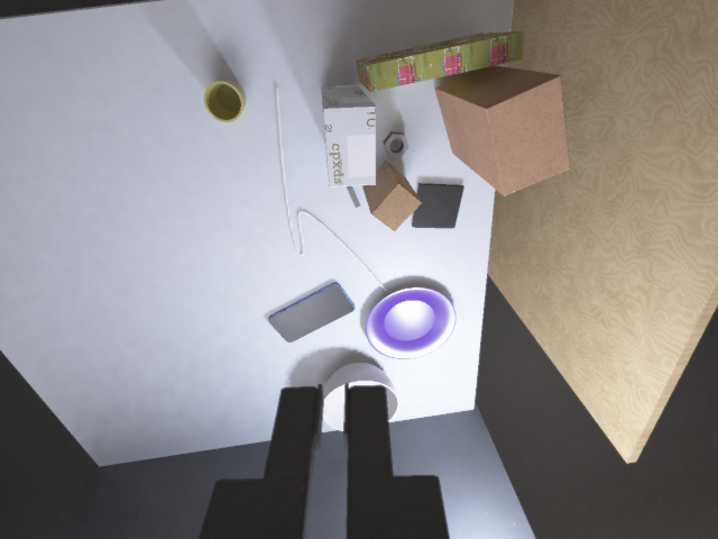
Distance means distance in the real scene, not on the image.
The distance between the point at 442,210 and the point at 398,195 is 15.4cm.
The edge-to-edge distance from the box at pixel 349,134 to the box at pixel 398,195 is 5.0cm.
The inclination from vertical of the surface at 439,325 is 69°.
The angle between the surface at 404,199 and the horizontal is 1°.
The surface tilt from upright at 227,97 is 90°.
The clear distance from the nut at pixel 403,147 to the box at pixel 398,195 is 1.0cm.
